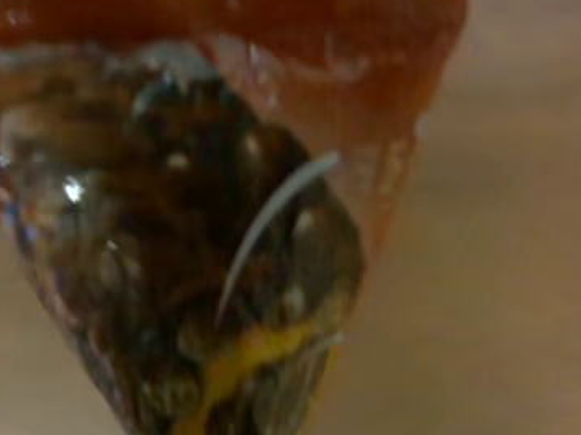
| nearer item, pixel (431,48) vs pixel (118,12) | pixel (118,12) |
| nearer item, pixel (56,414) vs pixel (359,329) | pixel (56,414) |
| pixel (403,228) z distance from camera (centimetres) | 29 |
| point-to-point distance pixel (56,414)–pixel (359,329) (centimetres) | 15 |
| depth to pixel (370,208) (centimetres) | 29 |
